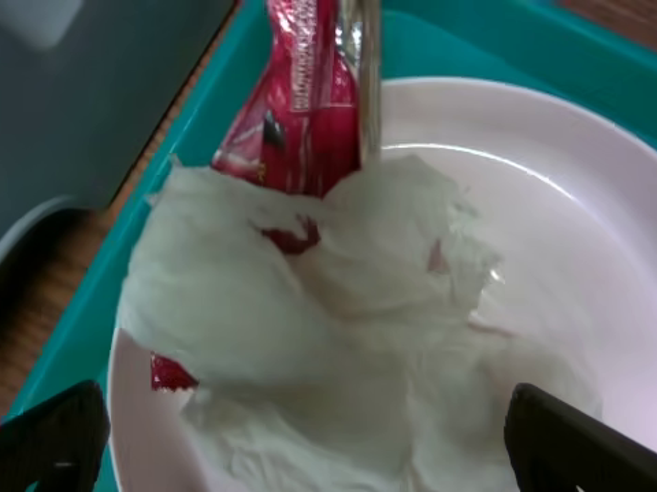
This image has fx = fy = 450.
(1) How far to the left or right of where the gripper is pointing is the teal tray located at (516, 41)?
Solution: right 2.6 inches
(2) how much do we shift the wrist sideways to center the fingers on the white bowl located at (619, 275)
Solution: right 3.6 inches
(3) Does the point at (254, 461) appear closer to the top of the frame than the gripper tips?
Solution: no
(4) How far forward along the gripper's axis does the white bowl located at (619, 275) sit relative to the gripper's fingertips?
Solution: 1.7 inches
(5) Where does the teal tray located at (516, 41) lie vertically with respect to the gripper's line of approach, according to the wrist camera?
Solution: up 2.8 inches
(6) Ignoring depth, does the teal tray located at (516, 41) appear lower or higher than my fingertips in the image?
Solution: higher
